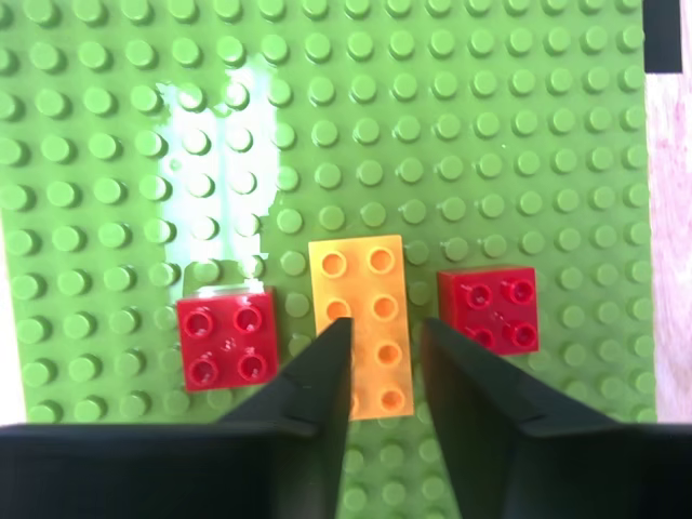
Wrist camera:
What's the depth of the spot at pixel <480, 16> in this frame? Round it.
About 0.17 meters.
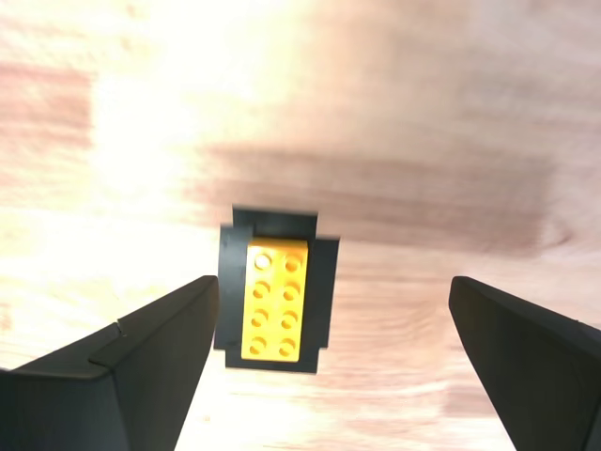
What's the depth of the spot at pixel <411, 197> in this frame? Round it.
About 0.22 meters.
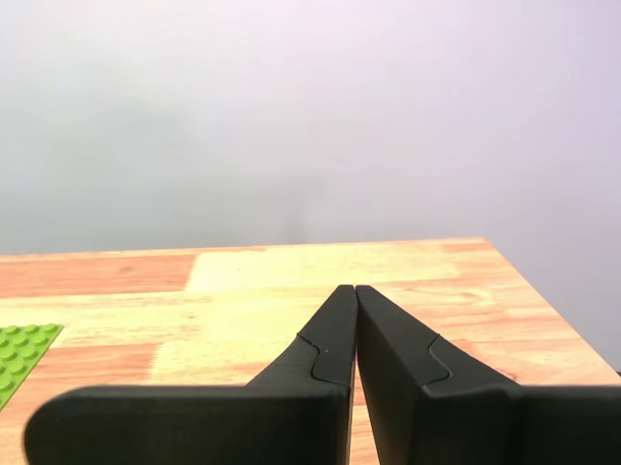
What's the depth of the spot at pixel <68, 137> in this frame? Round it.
About 0.95 meters.
